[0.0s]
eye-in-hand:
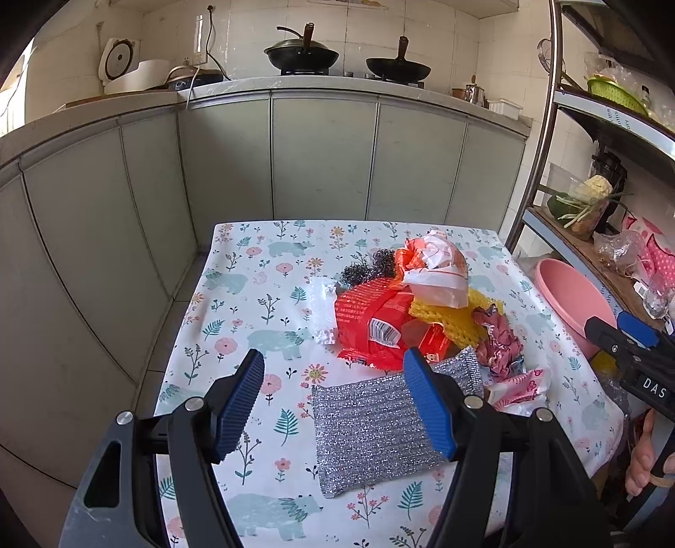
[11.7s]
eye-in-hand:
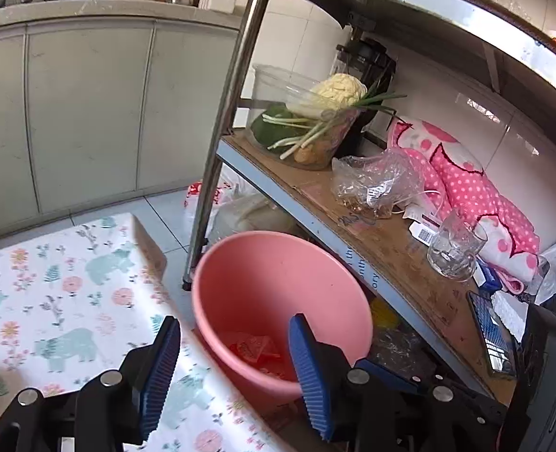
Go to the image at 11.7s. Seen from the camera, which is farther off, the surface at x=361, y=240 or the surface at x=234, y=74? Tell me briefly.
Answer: Farther: the surface at x=234, y=74
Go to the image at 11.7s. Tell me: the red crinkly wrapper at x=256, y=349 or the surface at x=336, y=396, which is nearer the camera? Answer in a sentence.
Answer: That would be the surface at x=336, y=396.
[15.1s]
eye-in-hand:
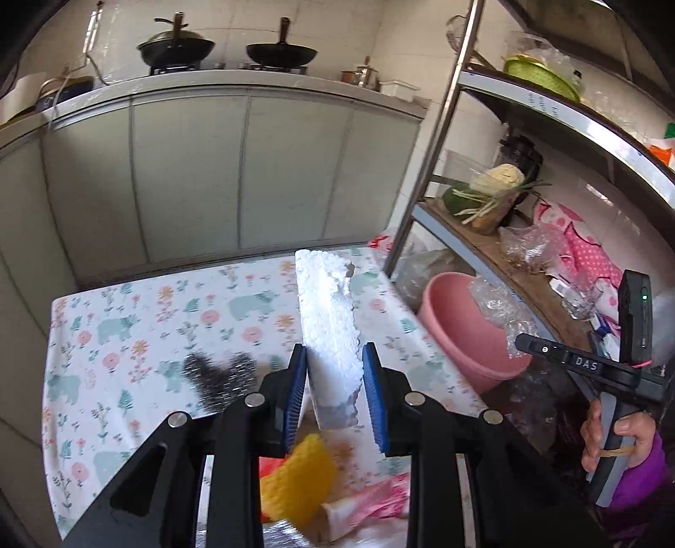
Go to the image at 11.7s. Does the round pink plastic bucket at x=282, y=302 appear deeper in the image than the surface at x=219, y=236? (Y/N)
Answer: N.
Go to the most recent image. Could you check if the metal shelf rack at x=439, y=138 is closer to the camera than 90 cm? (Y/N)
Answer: Y.
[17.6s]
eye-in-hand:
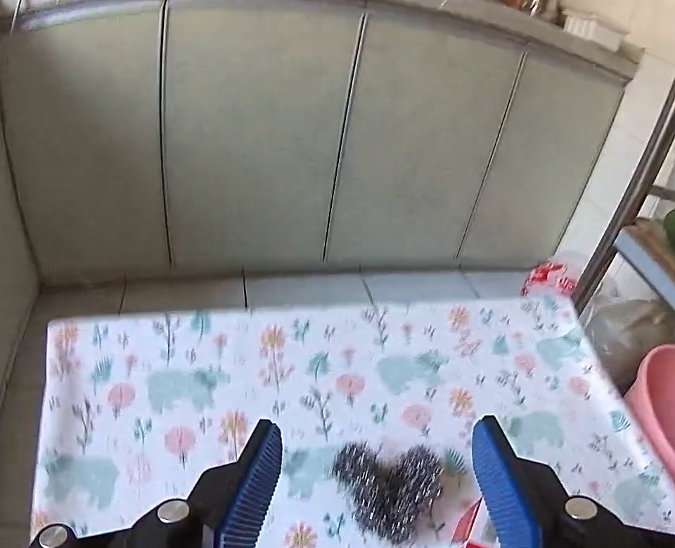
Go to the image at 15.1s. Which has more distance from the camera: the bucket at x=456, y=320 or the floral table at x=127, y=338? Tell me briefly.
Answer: The bucket.
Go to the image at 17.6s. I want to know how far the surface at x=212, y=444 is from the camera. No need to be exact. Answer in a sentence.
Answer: It's roughly 28 cm from the lens.
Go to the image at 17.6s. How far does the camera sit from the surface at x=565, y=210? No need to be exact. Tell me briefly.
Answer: About 121 cm.
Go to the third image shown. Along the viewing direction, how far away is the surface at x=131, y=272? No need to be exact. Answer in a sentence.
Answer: Its depth is about 84 cm.
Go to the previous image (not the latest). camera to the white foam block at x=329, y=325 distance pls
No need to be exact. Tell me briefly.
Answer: Depth: 13 cm.
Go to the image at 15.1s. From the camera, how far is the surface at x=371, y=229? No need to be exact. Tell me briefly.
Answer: 133 cm from the camera.
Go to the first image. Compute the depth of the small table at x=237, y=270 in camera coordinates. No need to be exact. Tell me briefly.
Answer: Around 33 cm.
